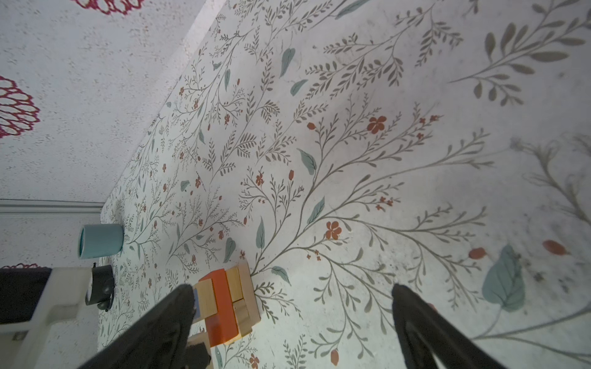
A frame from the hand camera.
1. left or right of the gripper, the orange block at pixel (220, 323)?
Left.
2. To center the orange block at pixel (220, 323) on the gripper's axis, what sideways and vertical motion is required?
Left 2.6 in, then down 4.3 in.
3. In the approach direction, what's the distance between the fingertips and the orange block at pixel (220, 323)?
Approximately 2.1 in.
